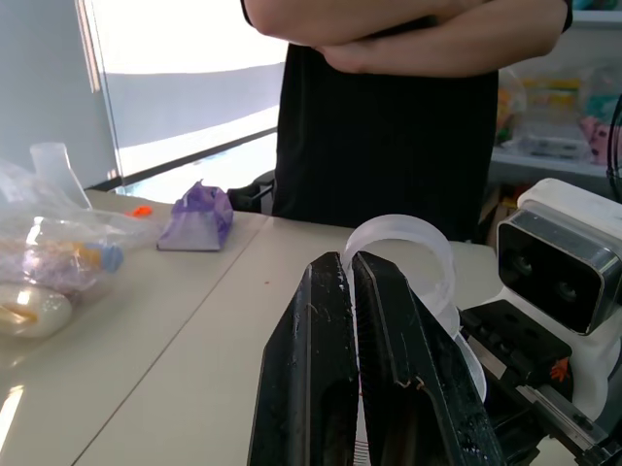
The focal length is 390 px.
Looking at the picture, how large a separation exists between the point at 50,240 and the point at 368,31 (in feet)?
1.546

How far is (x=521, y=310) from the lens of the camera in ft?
0.585

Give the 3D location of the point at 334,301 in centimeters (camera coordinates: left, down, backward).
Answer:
(-0.5, 1.3, -7.3)

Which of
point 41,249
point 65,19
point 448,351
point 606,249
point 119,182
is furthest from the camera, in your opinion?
point 119,182

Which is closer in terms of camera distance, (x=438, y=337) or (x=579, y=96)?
(x=438, y=337)

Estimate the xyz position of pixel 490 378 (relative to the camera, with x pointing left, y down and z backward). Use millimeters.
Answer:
(-76, 61, -160)

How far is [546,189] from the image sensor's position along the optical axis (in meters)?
0.153

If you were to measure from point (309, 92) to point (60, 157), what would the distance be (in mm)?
397

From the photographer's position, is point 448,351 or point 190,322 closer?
point 448,351

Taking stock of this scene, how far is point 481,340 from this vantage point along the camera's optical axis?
16.0 centimetres

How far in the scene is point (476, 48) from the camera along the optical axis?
1.671 feet

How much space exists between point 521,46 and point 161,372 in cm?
59.3

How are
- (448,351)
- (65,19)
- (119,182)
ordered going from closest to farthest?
(448,351) → (65,19) → (119,182)

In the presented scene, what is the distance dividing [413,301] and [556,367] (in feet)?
0.382

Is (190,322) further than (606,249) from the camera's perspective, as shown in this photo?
Yes

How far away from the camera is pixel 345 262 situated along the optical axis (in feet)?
0.440

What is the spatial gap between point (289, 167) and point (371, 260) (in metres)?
0.611

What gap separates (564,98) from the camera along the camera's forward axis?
1.217 meters

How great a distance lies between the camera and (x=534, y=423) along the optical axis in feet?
0.485

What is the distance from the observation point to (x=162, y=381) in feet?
1.188

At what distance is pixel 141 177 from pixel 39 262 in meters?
0.762

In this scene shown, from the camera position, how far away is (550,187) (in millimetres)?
153

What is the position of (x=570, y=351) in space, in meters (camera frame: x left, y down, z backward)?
(-0.105, 0.048, -0.151)
